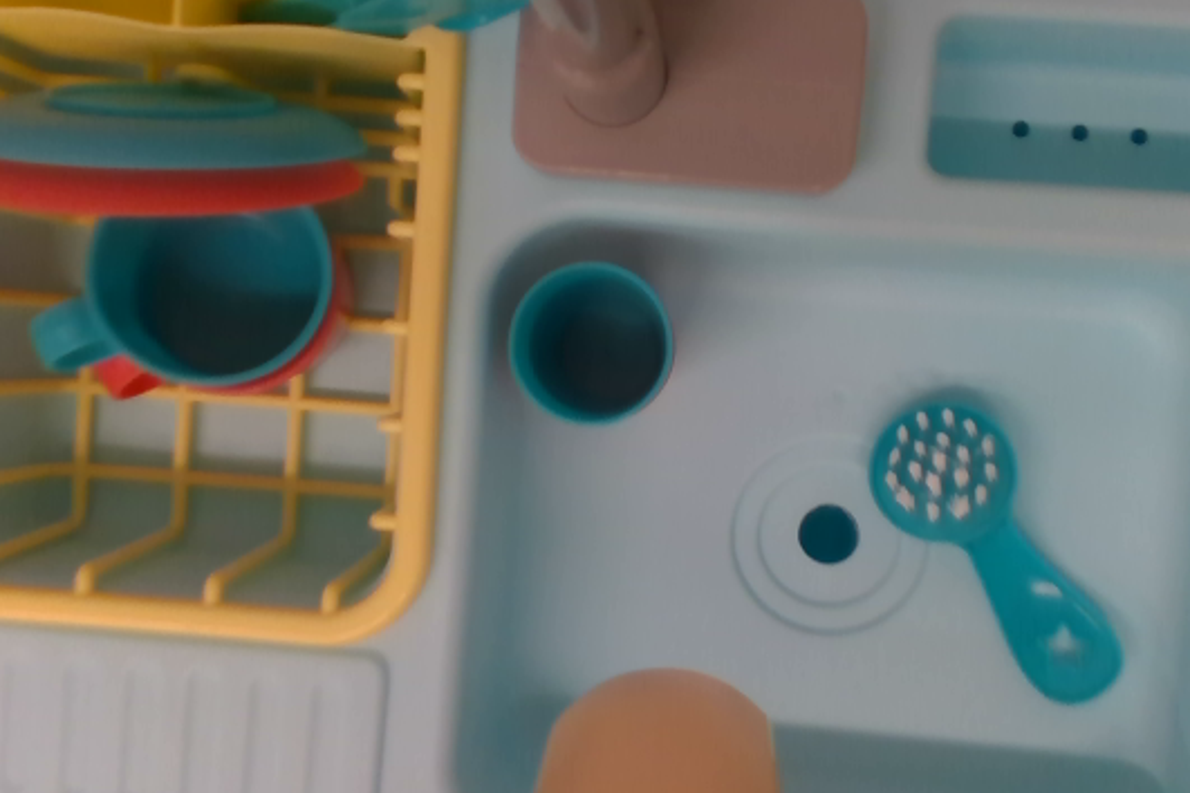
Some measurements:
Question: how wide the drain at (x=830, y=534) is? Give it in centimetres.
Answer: 1.7 cm

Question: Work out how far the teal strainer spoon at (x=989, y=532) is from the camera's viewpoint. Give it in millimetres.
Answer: 385 mm

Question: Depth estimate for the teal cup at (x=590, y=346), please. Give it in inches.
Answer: 15.7 in

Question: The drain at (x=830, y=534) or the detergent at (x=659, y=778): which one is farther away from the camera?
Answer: the drain

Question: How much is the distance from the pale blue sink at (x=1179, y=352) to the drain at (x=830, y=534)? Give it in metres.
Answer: 0.113 m

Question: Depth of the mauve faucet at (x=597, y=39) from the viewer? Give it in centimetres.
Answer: 26.2 cm

